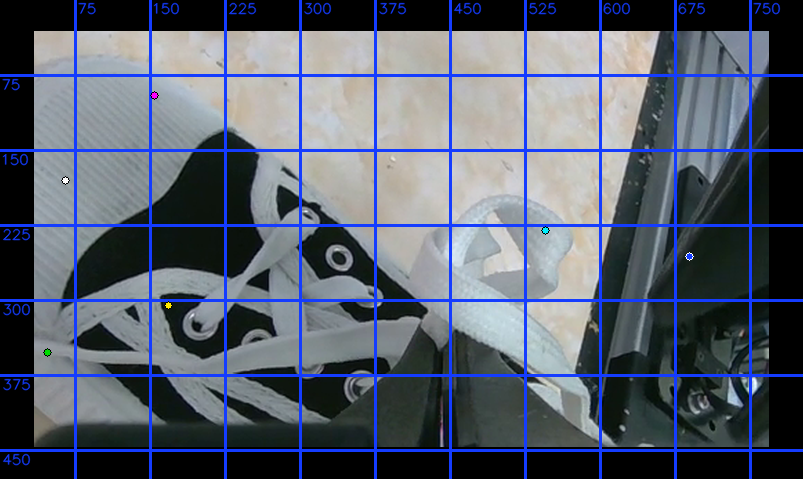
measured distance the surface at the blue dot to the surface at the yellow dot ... 13.1 cm
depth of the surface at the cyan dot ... 13.5 cm
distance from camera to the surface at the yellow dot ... 15.8 cm
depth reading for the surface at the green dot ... 15.2 cm
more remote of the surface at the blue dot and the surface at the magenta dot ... The surface at the magenta dot
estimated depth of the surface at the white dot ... 15.7 cm
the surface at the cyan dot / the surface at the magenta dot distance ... 11.8 cm
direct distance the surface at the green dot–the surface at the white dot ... 4.2 cm
